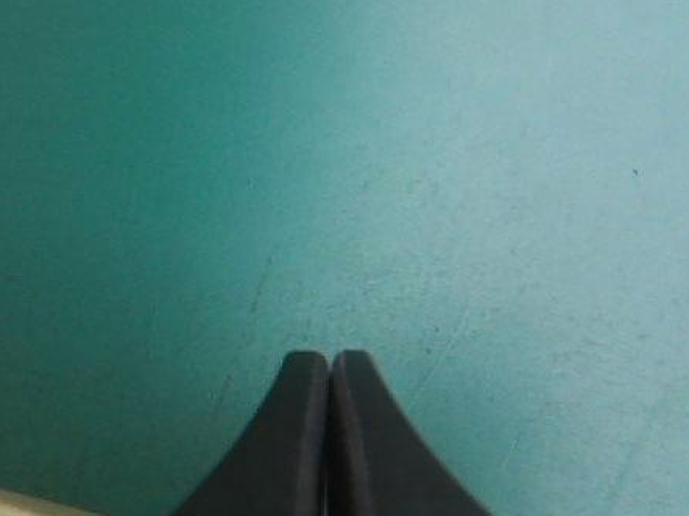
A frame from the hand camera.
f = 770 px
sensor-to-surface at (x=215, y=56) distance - 395 mm
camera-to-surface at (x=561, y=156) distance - 358 mm
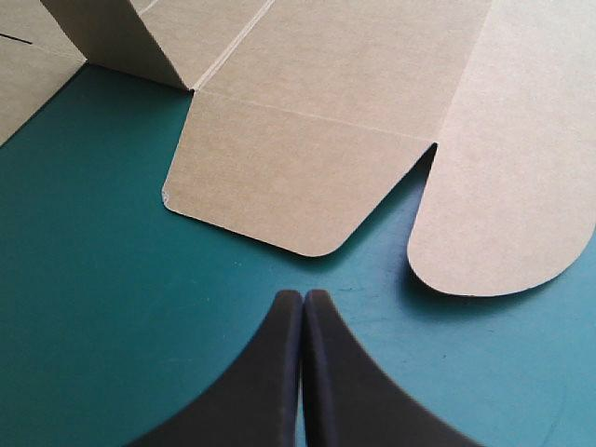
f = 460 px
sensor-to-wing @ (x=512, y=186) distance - 273 mm
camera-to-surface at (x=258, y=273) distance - 260 mm
